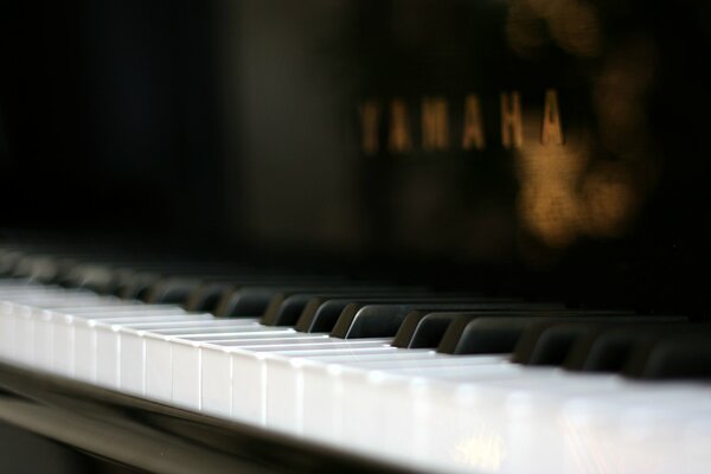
Say how much deeper the spot at (338, 190) sits than the gold lettering near (512, 120). Answer in inches. 4.7
Estimate the camera's range to the white piano key near (186, 373). Answer in inches. 27.2
What's the depth to the black piano key near (508, 331)? Answer in inches. 26.0
whats closer to the camera the spot at (42, 275) or the black key near (397, 314) black key near (397, 314)
Is the spot at (539, 101) less than 20 inches from the camera? No
Tell me how far into the scene the spot at (666, 205) sits, measured from the camera. Answer in inches. 27.6
How long would a straight line from the black key near (397, 314) to the gold lettering near (512, 120) be? Answer in inches. 4.3
